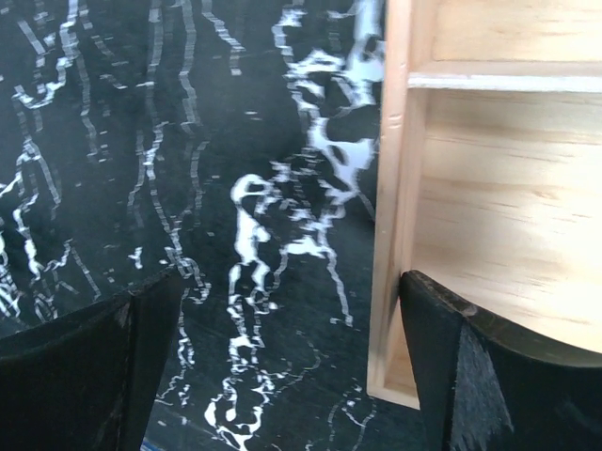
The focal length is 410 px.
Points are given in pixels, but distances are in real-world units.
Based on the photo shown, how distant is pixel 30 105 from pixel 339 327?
8.28 inches

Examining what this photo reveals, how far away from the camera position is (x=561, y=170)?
13.6 centimetres

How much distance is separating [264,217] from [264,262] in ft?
0.085

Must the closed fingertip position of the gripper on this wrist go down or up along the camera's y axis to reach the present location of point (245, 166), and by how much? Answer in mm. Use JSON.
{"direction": "up", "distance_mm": 47}

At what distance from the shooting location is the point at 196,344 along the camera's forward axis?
26.3cm

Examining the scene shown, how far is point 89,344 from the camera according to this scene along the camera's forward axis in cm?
8.7

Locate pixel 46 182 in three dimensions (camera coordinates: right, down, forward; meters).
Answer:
(-0.157, -0.026, 0.254)

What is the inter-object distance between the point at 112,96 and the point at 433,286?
0.179 meters

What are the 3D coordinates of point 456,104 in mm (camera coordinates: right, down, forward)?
(55, -43, 143)

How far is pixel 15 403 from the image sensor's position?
2.55 inches

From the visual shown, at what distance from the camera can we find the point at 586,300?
148 mm

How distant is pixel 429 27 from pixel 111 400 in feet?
0.466

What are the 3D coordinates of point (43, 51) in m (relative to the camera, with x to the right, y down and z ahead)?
(-0.132, -0.089, 0.210)

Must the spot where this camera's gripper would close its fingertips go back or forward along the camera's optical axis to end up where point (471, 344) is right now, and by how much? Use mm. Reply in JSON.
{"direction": "back", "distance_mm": 65}

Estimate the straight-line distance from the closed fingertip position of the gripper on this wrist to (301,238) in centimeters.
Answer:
4.9

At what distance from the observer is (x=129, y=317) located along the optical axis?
10.6 cm

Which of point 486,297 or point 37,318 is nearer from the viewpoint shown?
point 486,297

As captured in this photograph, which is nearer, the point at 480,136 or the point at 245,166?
the point at 480,136

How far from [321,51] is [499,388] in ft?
0.431

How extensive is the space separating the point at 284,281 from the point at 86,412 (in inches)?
5.22

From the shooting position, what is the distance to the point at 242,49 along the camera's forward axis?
0.169 m

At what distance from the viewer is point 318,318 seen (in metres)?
0.214

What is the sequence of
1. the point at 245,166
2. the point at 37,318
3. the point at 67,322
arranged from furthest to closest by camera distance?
the point at 37,318 > the point at 245,166 > the point at 67,322

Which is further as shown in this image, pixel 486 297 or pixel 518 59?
pixel 486 297

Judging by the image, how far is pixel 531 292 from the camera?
15.5cm

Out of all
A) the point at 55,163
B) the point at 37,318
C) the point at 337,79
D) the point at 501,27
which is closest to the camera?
the point at 501,27

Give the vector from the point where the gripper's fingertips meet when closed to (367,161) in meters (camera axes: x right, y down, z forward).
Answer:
(0.032, -0.046, 0.019)
